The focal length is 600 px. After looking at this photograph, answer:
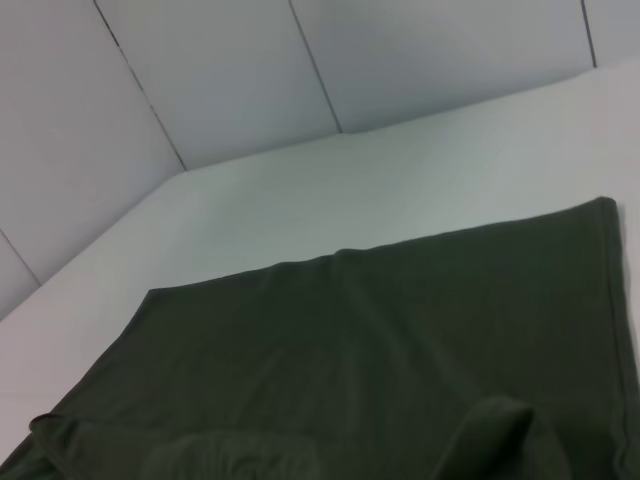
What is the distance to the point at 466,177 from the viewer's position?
687 millimetres

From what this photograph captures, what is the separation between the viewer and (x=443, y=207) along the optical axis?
64.6cm

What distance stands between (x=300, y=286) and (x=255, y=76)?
0.52 m

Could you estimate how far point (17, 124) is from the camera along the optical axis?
949 millimetres

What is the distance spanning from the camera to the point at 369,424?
1.351 ft

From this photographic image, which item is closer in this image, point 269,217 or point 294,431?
point 294,431

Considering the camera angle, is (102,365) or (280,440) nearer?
(280,440)

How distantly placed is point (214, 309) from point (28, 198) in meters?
0.48

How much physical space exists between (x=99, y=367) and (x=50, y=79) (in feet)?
1.88

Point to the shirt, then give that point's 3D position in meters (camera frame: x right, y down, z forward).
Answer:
(380,340), at (0.044, 0.080, 0.488)

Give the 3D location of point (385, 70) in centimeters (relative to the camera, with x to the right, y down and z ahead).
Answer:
(9.0, -26.0, 92.1)

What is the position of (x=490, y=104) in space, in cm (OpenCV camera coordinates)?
(23.4, -19.5, 86.4)

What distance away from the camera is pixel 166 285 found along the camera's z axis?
762mm

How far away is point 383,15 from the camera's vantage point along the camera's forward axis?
875 mm

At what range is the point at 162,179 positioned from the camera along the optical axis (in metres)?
1.19

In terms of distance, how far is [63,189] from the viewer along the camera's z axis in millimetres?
1010

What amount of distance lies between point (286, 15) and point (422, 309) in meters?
0.60

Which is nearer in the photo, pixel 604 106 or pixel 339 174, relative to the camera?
pixel 604 106
